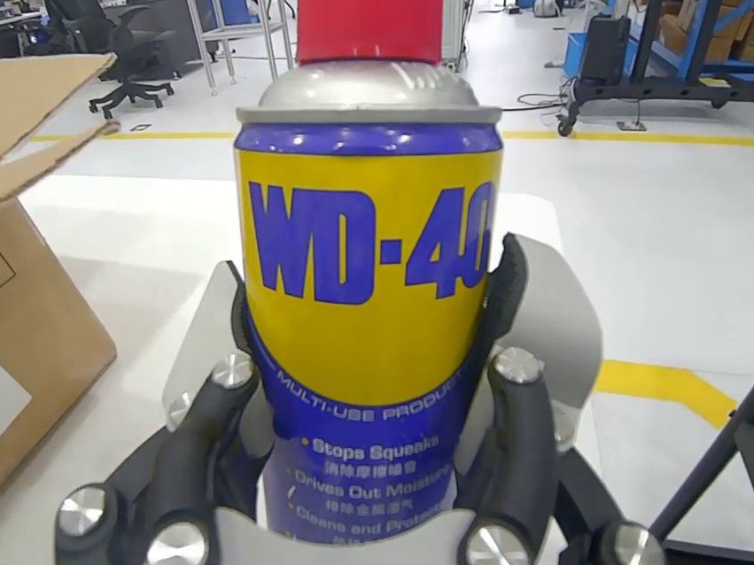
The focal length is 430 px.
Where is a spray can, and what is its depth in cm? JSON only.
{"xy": [368, 159], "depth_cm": 7.6}
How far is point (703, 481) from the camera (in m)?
0.498
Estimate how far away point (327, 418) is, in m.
0.095
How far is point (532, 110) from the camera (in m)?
2.333
